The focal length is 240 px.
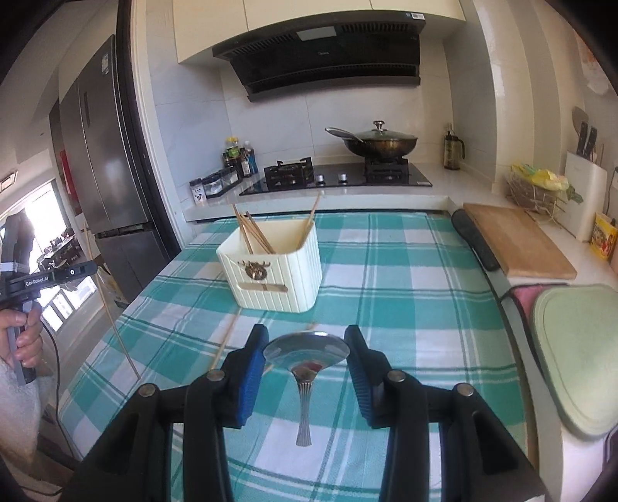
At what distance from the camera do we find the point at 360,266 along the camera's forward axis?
51.1 centimetres

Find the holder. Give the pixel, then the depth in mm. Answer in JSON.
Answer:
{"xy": [281, 266], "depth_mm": 367}

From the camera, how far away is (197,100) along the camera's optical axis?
0.885 meters

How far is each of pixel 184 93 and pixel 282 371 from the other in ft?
3.943

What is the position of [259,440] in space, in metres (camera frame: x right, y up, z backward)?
(-0.057, -0.219, -0.238)

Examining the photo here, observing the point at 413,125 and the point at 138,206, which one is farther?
the point at 413,125

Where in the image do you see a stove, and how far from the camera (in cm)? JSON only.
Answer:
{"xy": [336, 178], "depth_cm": 91.7}

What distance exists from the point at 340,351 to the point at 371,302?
329mm

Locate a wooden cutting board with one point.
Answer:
(518, 239)

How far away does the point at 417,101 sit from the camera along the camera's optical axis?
90.2 cm

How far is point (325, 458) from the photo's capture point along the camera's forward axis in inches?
8.29

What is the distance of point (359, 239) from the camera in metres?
0.608

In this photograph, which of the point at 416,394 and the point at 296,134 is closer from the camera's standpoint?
the point at 416,394

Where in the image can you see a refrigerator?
[112, 154]

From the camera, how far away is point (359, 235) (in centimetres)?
62.0

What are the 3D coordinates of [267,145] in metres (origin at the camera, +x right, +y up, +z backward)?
(-0.220, 0.705, -1.238)

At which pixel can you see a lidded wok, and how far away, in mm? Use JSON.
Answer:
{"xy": [381, 142], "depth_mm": 757}

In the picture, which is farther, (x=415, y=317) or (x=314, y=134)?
(x=314, y=134)

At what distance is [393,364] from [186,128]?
46.21 inches

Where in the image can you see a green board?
(579, 347)

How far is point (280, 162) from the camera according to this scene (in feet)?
3.593

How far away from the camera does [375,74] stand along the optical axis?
2.673 feet

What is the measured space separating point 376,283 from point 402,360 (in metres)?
0.183
